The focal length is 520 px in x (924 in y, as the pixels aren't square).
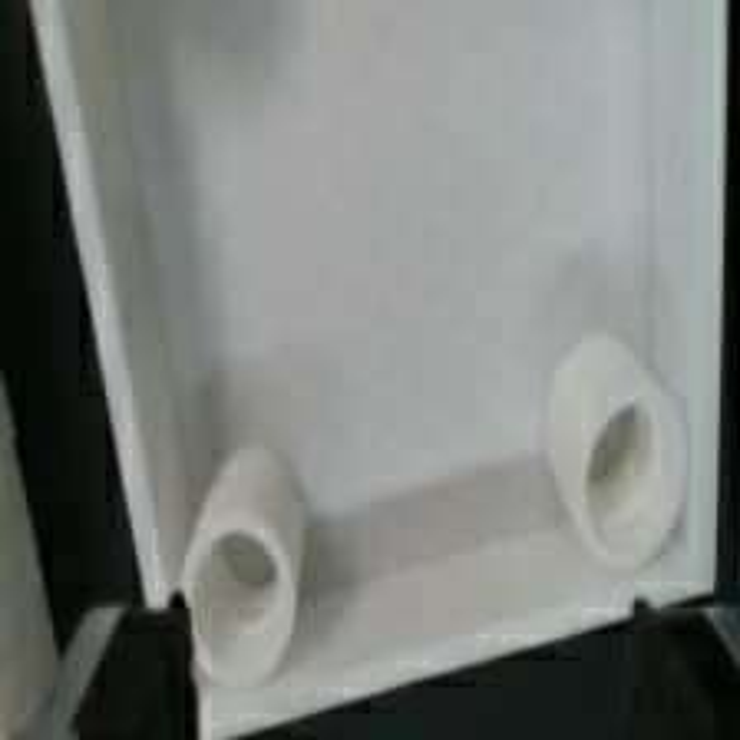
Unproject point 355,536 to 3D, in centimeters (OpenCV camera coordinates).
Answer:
(-0.7, 3.2, 17.2)

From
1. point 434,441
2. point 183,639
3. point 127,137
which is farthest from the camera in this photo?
point 434,441

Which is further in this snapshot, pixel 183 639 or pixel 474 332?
pixel 474 332

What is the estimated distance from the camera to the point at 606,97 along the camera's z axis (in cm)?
15.8

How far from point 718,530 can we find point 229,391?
0.172 m

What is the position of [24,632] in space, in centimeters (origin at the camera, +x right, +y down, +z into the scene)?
(-11.3, 4.9, 16.8)

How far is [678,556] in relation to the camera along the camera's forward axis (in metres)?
0.154

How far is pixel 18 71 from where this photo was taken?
151 mm

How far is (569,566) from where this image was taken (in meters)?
0.159

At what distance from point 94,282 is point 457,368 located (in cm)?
10.3

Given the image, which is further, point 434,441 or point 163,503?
point 434,441

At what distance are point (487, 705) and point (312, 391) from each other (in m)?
0.094

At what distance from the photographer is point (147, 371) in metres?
0.146

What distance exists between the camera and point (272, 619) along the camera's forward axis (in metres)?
0.156

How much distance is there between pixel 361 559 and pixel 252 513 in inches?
1.74

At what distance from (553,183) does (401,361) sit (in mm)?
56

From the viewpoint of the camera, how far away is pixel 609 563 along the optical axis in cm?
15.0

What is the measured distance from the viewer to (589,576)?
154mm

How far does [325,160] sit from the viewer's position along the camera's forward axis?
0.154 m

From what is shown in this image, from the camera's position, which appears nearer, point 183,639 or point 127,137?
point 183,639

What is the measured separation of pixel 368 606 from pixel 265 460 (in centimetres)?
4.2

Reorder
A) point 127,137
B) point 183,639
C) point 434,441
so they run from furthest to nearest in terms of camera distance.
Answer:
point 434,441 > point 127,137 > point 183,639

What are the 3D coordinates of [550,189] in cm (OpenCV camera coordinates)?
(5.4, -3.0, 16.1)
